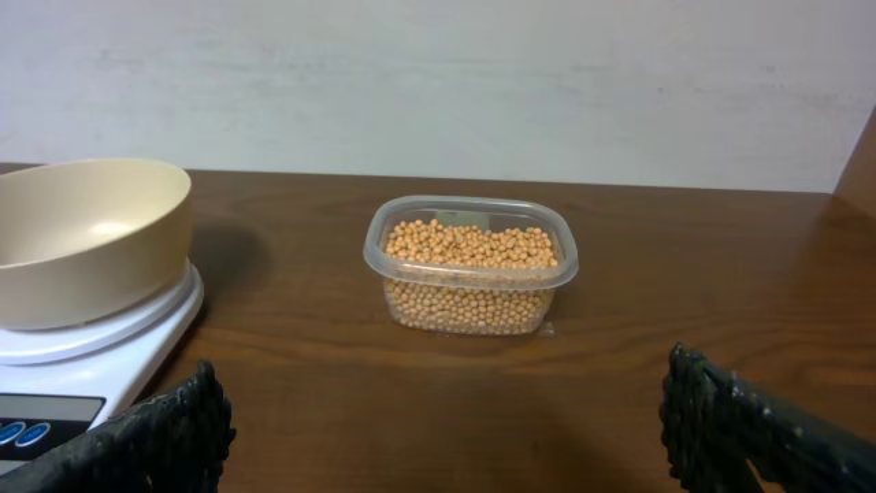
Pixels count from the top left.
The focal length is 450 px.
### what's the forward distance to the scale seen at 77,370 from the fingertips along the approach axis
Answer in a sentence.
The approach depth from the fingertips to the scale seen at 77,370 is about 5.9 inches.

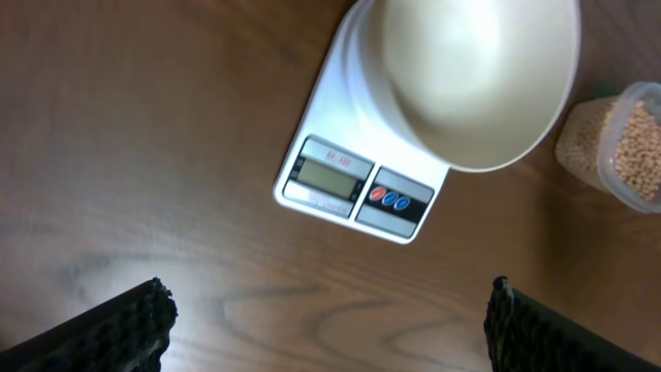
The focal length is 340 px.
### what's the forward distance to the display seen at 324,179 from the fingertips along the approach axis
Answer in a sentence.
The approach depth from the fingertips to the display seen at 324,179 is about 7.4 inches.

